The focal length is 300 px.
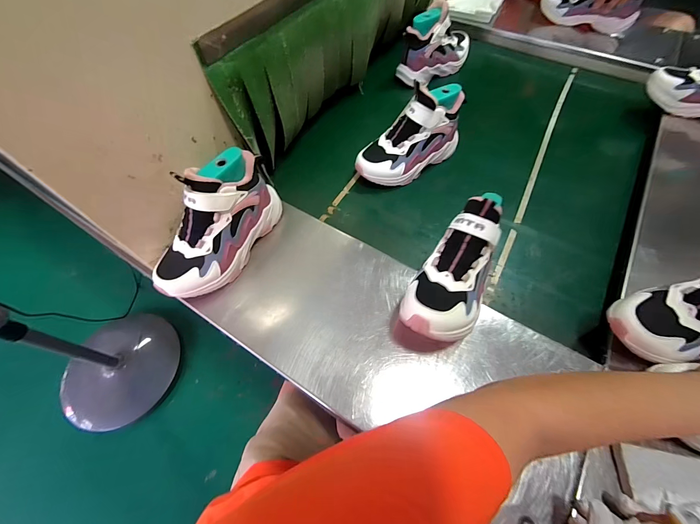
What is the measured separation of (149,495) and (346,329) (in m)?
1.14

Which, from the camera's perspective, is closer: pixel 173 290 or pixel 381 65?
pixel 173 290

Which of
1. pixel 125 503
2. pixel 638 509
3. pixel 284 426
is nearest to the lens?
pixel 638 509

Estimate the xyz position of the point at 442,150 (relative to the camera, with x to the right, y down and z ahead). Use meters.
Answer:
(0.186, -0.226, 0.607)

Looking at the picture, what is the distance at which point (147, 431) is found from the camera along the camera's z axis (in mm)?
1094

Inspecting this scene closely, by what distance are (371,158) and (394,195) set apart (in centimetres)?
8.4

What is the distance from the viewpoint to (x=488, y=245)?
1.265 ft

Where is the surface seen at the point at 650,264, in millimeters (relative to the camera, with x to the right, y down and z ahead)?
(478, 5, 480)

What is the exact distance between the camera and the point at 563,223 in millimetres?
563

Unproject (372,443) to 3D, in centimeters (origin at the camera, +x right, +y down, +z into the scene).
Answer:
(1.5, 11.8, 19.5)

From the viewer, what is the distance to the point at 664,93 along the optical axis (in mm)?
623

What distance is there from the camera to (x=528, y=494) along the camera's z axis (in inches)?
13.12

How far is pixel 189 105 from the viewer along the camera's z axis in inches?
15.86

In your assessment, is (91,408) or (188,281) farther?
(91,408)

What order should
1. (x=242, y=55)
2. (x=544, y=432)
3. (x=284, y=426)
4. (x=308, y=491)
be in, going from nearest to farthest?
(x=308, y=491) < (x=544, y=432) < (x=242, y=55) < (x=284, y=426)

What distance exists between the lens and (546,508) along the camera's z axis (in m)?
0.33

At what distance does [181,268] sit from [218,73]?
0.27 meters

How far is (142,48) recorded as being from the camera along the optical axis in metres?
0.34

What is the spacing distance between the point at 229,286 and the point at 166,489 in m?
1.03

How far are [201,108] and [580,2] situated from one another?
0.97m

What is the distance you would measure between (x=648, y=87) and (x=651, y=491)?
767 millimetres

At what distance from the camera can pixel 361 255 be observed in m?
0.49

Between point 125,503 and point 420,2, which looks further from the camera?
point 125,503
